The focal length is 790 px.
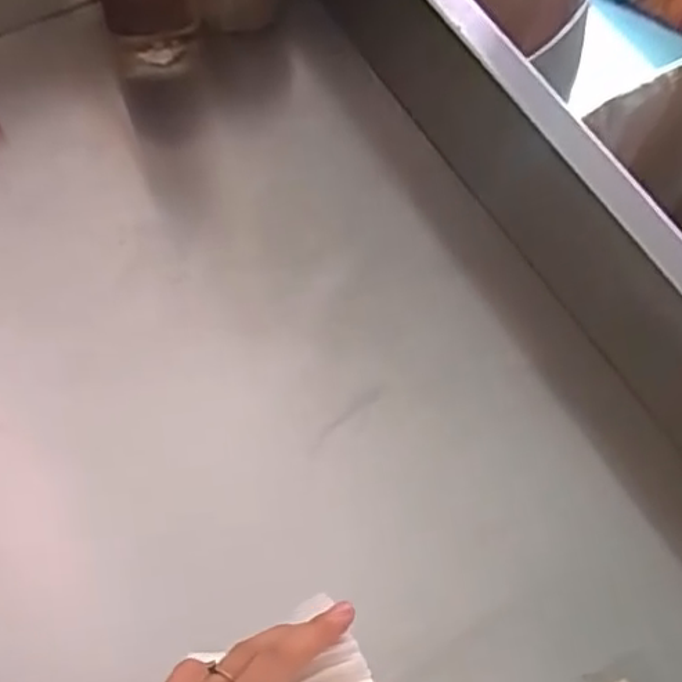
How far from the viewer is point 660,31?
2219mm

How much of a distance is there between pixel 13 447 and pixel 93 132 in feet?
1.088

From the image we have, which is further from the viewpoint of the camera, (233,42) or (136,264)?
(233,42)

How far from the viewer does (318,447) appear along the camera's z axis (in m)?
0.562

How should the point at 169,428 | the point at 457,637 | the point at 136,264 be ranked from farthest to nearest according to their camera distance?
the point at 136,264, the point at 169,428, the point at 457,637

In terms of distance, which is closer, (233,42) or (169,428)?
(169,428)

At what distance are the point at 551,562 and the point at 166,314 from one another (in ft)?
1.126

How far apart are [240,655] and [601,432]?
1.034ft

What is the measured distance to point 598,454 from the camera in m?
0.550

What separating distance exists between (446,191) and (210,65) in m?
0.252

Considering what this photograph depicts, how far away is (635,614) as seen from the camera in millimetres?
488

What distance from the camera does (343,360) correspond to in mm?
604

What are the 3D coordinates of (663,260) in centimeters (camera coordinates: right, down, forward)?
(21.8, -4.8, 55.1)

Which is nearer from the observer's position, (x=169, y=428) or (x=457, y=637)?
(x=457, y=637)

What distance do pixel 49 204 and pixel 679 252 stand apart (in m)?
0.496

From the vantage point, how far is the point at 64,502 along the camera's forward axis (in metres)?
0.562

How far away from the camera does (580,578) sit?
0.500 m

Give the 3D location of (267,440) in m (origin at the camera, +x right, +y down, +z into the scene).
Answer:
(-0.052, 0.076, 0.568)

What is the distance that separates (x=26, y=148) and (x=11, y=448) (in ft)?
0.991

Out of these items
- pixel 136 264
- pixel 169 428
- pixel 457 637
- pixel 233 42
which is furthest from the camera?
pixel 233 42

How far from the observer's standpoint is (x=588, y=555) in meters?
0.510

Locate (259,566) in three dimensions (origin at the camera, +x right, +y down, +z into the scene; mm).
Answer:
(-58, 162, 539)

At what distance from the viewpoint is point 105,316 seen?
0.633 m
